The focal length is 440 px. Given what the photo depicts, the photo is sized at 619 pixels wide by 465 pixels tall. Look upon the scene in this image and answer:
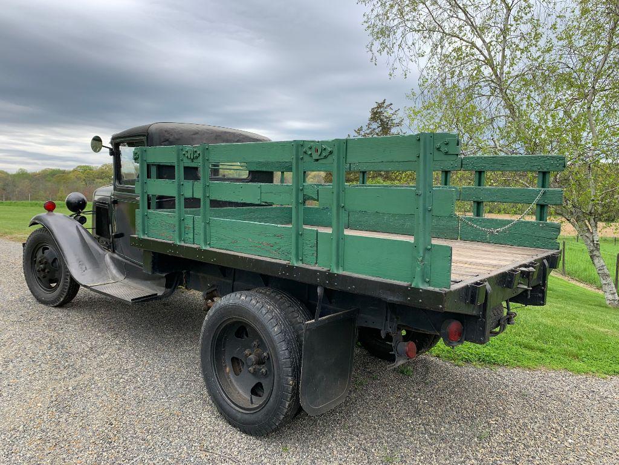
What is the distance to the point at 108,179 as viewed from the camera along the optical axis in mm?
5586

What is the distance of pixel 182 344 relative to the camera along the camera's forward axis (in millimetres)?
4582

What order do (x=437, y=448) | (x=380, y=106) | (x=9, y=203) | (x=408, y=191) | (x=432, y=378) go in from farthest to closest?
(x=9, y=203) → (x=380, y=106) → (x=432, y=378) → (x=437, y=448) → (x=408, y=191)

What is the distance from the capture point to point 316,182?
5.78m

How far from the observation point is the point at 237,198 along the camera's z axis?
10.6 feet

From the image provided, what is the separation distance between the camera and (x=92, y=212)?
588cm

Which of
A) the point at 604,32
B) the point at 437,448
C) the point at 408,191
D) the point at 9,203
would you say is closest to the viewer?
the point at 408,191

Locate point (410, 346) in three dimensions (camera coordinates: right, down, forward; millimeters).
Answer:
(625, 700, 2725)

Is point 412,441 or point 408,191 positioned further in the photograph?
point 412,441

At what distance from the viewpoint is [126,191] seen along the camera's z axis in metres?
4.99

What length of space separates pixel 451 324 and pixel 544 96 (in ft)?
30.0

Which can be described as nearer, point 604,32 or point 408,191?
point 408,191

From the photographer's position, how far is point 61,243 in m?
5.18

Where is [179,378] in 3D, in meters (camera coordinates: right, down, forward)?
(-1.13, 1.26, 3.81)

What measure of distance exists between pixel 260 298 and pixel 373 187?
1.11m

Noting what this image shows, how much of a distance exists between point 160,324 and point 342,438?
9.79 ft

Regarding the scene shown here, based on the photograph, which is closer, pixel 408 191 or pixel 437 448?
pixel 408 191

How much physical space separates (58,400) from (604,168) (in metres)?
10.5

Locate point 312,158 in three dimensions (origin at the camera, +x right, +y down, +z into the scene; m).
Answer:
(0.02, -0.45, 2.68)

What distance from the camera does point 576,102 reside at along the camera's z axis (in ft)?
32.2

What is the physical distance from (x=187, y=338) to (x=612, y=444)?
382 cm

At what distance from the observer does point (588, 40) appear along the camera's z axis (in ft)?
32.2

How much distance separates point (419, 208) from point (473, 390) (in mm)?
2225
